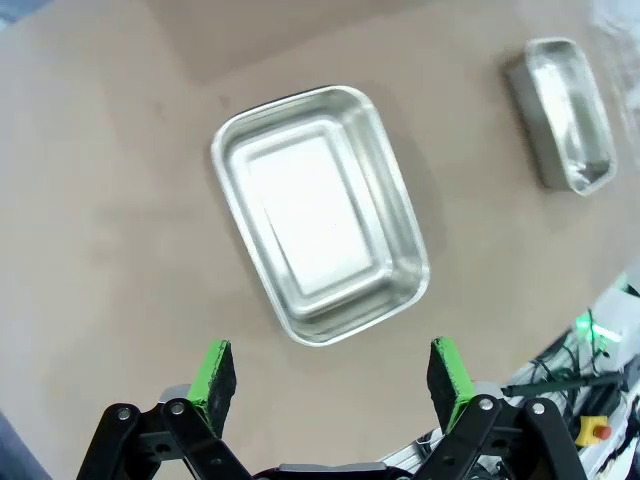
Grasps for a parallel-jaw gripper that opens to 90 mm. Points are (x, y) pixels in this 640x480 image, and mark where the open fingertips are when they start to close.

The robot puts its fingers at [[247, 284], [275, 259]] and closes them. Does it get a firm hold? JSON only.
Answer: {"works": true}

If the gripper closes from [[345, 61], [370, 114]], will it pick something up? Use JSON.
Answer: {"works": false, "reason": "finger_hits_object"}

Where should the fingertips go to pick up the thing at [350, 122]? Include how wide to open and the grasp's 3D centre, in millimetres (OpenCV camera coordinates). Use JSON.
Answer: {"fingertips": [[360, 199], [405, 179]], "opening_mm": 47, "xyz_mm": [54, -48, 304]}

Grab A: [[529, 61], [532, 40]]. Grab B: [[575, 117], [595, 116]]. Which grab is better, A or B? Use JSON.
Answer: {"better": "B", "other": "off_balance"}

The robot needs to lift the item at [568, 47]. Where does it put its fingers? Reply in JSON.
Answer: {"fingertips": [[525, 37], [536, 63]]}

